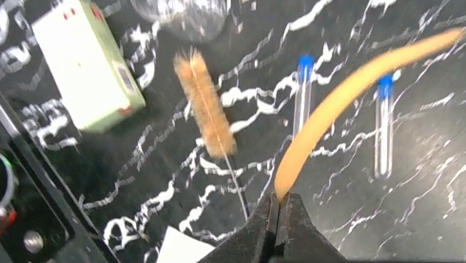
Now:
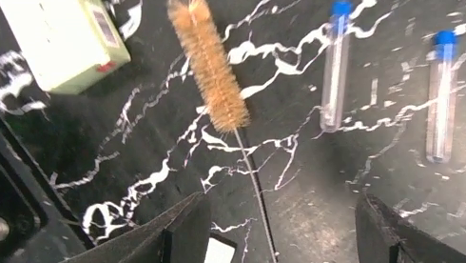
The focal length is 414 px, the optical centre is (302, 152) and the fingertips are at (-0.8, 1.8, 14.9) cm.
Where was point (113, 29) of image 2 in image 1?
[132, 80]
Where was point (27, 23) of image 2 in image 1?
[68, 77]
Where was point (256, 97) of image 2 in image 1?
[243, 131]
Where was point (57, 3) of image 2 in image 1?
[91, 62]
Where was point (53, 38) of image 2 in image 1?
[87, 88]
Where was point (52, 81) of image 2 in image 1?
[84, 122]
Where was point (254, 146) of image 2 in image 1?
[240, 168]
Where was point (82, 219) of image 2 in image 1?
[103, 232]
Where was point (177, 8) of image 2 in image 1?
[181, 63]
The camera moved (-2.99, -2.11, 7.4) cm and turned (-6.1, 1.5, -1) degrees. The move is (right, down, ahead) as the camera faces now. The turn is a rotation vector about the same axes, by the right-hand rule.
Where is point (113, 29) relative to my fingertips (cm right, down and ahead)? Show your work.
Match in image 1: (132, 80)
Lens distortion: small
With the camera's turn undone = (132, 80) rotated by (6.1, -1.5, 1) degrees = (116, 29)
Disparity in x = 116 − 113 = 3 px, too small to triangulate
Depth by eye ≈ 30.0 cm
Right of the camera = (x − centre x) × depth ÷ focal length = (113 − 302) × 30.0 ÷ 414 = -13.7 cm
Down from the camera = (y − centre y) × depth ÷ focal length = (29 − 152) × 30.0 ÷ 414 = -8.9 cm
Offset = (right, down, depth) − fingertips = (-13.7, -8.9, 30.0) − (-0.8, 1.8, 14.9) = (-12.9, -10.7, 15.1) cm
Between the fingers? no
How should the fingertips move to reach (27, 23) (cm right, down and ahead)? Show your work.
Match in image 1: (68, 77)
Lens distortion: small, but the point shifts too little to triangulate reliably
Depth by eye ≈ 28.2 cm
Right of the camera ≈ -19.0 cm
Down from the camera ≈ -8.9 cm
Offset = (right, down, depth) − fingertips = (-19.0, -8.9, 28.2) − (-0.8, 1.8, 14.9) = (-18.2, -10.7, 13.3) cm
Between the fingers? no
